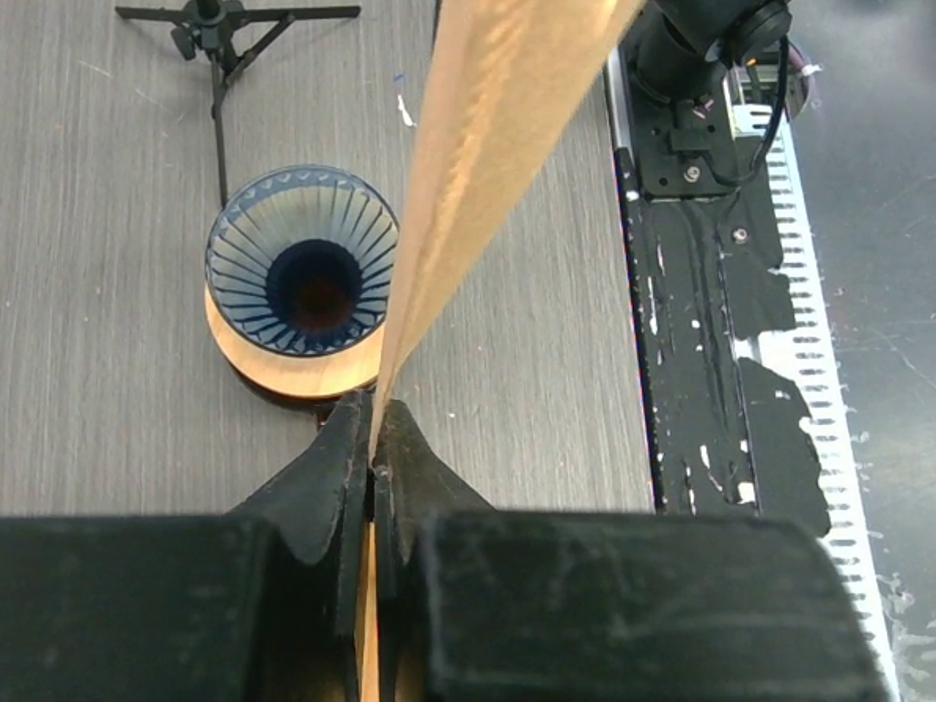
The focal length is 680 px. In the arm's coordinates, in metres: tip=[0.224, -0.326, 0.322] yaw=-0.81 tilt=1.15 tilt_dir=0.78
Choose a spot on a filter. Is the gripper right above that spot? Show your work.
Filter: at (301, 244)
Going straight down, the gripper lands at: (397, 483)
Gap right in the picture ≈ -0.051 m
Gap up in the picture ≈ 0.123 m
Picture right, in the arm's axes = (cos(yaw), sin(yaw)) = (cos(-0.81), sin(-0.81)) = (0.689, -0.724)
Picture up, in the arm's axes = (-sin(yaw), cos(yaw)) = (0.724, 0.689)
Move = gap right · picture right + gap up · picture up = -0.051 · (0.689, -0.724) + 0.123 · (0.724, 0.689) = (0.054, 0.122) m
Target = tip + move = (0.224, -0.326) + (0.054, 0.122) = (0.278, -0.204) m
Distance to move = √(0.054² + 0.122²) = 0.133 m
Lined up (within 0.02 m)? 0.133 ≥ 0.02, so no
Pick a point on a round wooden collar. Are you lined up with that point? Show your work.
Round wooden collar: at (305, 378)
Going straight down, the gripper lands at: (397, 483)
Gap right in the picture ≈ -0.047 m
Gap up in the picture ≈ 0.049 m
Picture right, in the arm's axes = (cos(yaw), sin(yaw)) = (cos(-0.81), sin(-0.81)) = (0.689, -0.724)
Picture up, in the arm's axes = (-sin(yaw), cos(yaw)) = (0.724, 0.689)
Move = gap right · picture right + gap up · picture up = -0.047 · (0.689, -0.724) + 0.049 · (0.724, 0.689) = (0.003, 0.068) m
Target = tip + move = (0.224, -0.326) + (0.003, 0.068) = (0.227, -0.258) m
Distance to move = √(0.003² + 0.068²) = 0.068 m
Lined up (within 0.02 m)? 0.068 ≥ 0.02, so no
